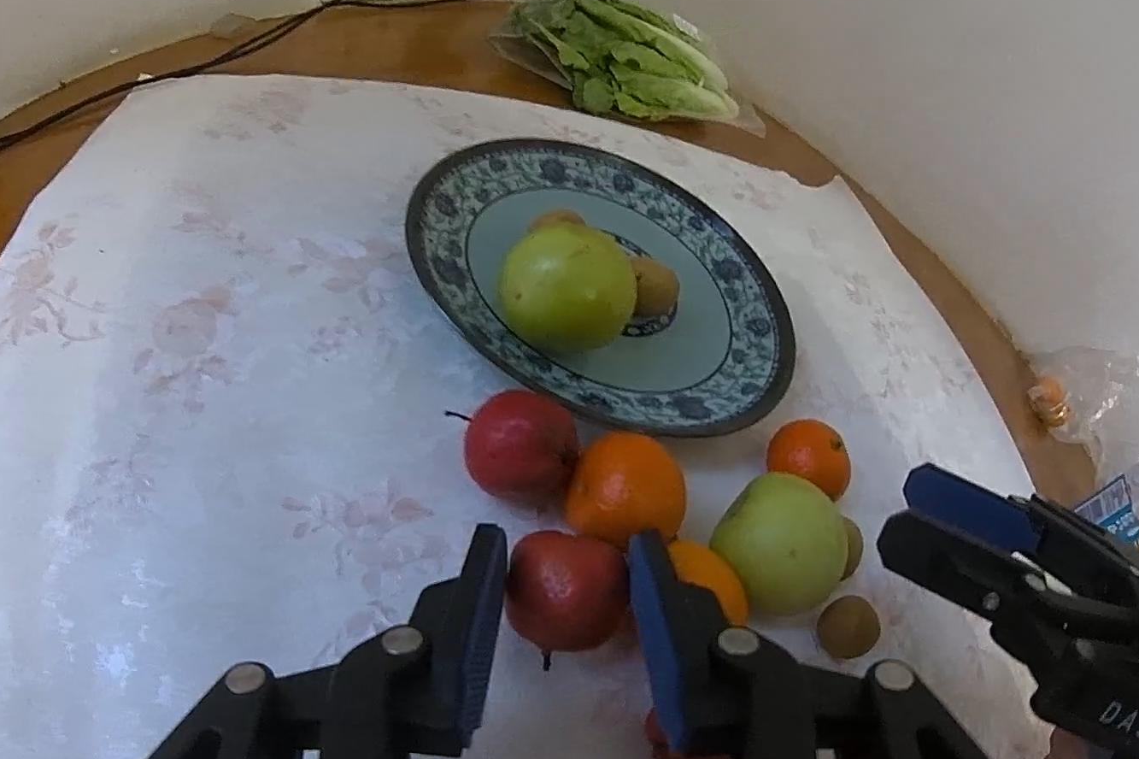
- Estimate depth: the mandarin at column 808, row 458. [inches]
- Approx. 6.9 inches.
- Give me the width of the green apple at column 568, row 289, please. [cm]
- Approx. 4.5 centimetres.
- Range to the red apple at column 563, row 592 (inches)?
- Approx. 4.6 inches.
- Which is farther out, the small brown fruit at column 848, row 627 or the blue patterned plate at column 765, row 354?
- The blue patterned plate.
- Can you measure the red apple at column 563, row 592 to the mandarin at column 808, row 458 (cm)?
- Approx. 10.8 centimetres.
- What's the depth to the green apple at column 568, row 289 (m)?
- Approx. 0.157 metres.
